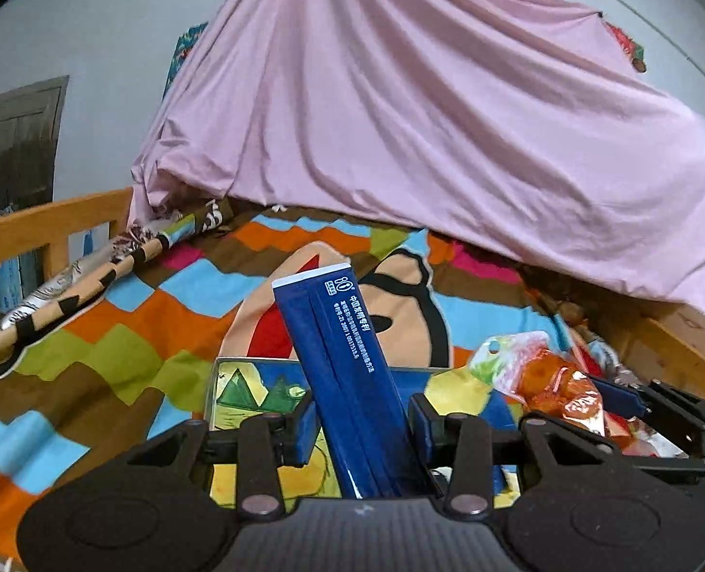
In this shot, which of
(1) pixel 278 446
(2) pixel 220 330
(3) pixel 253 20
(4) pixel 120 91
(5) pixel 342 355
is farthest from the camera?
(4) pixel 120 91

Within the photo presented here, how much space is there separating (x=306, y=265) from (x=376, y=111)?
0.396 meters

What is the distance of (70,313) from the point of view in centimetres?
32.0

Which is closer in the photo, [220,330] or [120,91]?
[220,330]

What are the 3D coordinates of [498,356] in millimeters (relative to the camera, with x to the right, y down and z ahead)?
(85, 40, 193)

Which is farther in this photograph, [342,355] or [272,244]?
[272,244]

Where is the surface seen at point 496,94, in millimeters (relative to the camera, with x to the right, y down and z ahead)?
(283, -392, 599)

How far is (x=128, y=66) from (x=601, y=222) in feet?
4.394

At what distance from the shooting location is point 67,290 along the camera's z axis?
1.093 feet

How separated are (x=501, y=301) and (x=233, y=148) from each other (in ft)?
1.975

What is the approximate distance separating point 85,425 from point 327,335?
23.6cm

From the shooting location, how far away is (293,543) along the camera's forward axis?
0.146ft

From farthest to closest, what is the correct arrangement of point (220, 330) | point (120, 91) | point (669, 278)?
point (120, 91) → point (669, 278) → point (220, 330)

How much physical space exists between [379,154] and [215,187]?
33.3cm

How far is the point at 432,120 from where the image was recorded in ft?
2.137

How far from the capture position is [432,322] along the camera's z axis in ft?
1.662

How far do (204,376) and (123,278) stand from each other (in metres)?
0.212

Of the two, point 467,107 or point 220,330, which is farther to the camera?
point 467,107

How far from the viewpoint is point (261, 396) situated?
14.64 inches

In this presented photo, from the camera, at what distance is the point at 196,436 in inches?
3.35

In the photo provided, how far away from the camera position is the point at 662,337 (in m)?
0.523

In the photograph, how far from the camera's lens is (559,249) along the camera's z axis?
59.1cm

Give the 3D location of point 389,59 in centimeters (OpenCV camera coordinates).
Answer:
(7.4, -49.6, 65.9)
